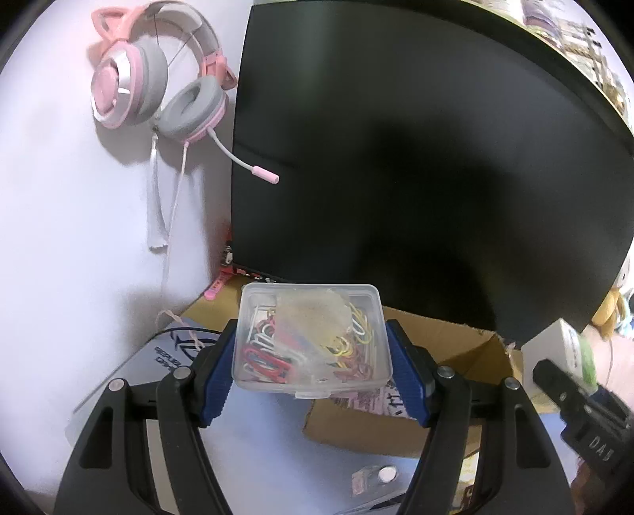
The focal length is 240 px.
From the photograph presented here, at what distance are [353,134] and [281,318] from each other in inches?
7.42

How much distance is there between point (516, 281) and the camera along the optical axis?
0.228 metres

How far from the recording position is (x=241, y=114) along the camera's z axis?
22.9cm

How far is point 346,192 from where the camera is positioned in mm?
246

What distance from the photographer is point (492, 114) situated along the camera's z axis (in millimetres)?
156

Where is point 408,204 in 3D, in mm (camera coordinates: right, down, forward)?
(96, -57, 232)

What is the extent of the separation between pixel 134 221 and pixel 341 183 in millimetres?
279

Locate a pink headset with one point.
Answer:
(159, 75)

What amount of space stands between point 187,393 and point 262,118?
0.255 m

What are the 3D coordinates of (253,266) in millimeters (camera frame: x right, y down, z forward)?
(-84, 8, 333)

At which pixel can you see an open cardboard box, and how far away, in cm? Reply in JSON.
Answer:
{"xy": [448, 349], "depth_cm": 29.8}

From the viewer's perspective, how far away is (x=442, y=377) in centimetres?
6.8

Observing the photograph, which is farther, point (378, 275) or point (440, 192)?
point (378, 275)

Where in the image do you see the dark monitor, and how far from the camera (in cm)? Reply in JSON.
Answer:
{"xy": [416, 159], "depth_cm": 20.7}

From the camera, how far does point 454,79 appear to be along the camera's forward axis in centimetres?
15.2

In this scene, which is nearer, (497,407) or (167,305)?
(497,407)

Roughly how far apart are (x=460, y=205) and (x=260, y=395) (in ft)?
1.050

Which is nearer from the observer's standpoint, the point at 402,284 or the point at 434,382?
the point at 434,382

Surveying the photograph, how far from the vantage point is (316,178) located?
0.247 m

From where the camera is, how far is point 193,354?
302 millimetres
